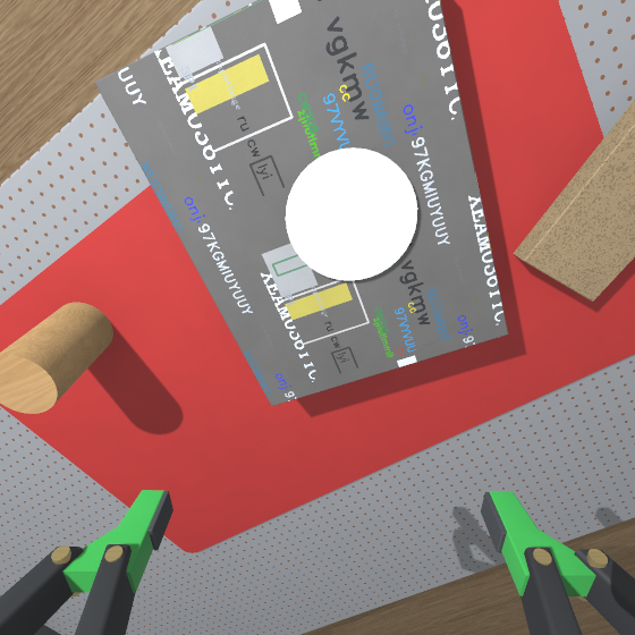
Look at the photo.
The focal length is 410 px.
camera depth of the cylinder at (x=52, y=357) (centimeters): 29.1
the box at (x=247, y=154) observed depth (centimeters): 25.5
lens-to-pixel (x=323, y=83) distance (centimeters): 23.7
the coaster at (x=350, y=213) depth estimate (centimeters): 26.6
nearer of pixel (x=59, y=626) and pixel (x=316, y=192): pixel (x=316, y=192)
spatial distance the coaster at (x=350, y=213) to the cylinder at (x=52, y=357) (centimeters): 23.3
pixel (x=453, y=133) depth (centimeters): 24.8
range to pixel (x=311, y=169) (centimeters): 25.5
